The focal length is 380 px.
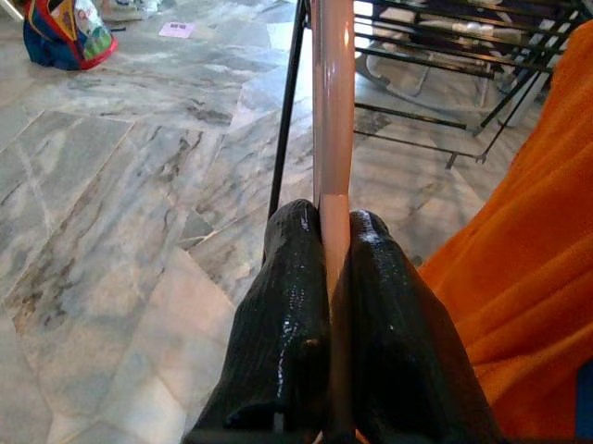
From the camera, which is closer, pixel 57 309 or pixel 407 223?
pixel 57 309

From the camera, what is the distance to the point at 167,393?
0.741 meters

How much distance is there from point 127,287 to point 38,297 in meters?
0.189

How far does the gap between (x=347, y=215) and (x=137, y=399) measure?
80.8 cm

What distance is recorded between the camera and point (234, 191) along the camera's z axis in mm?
1085

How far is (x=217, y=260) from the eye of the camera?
0.937 m

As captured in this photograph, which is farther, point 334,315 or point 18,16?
point 18,16

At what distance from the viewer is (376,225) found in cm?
8.3

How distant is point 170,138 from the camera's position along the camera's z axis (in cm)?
120.4

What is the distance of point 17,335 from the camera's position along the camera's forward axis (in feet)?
2.583

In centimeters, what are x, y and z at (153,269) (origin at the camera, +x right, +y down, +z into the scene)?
(-34.4, 12.4, 90.6)

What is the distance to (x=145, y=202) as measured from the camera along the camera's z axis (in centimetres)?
103.4

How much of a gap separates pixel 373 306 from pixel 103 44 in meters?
1.700

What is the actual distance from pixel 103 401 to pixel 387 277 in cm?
83.8

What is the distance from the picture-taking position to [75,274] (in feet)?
2.899

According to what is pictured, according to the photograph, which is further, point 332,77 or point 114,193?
point 114,193

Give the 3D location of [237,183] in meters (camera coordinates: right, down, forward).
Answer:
(-0.172, -0.102, 1.104)

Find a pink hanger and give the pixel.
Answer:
(332,101)
